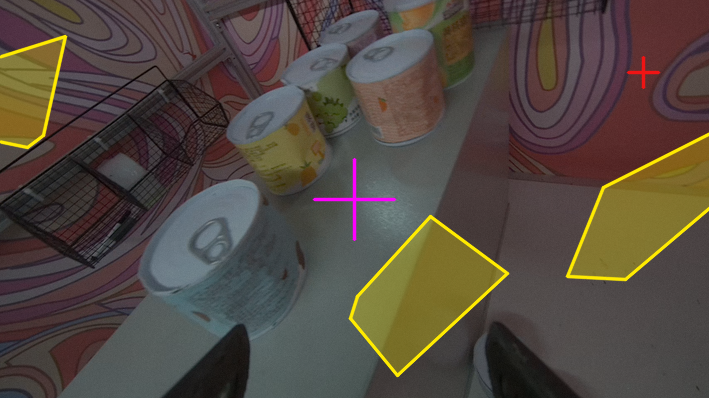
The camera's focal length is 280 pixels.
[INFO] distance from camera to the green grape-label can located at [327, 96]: 27 cm
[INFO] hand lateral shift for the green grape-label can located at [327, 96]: left by 3 cm
